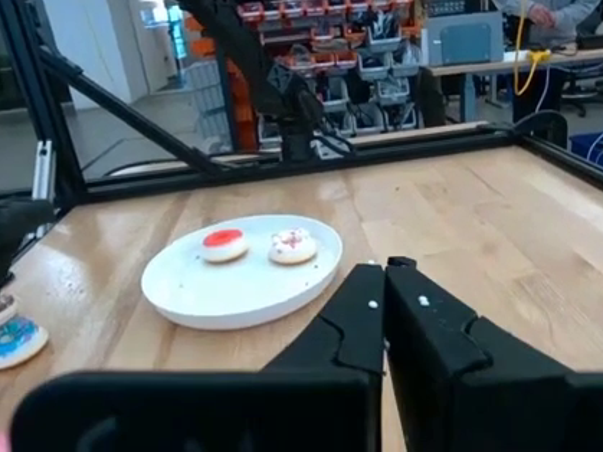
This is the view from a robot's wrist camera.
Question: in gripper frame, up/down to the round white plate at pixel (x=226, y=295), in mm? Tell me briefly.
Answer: Around 186 millimetres down, I think.

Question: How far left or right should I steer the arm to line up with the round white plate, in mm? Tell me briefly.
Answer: Probably 114 millimetres to the left.

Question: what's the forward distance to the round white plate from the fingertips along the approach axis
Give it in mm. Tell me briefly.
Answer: About 277 millimetres.

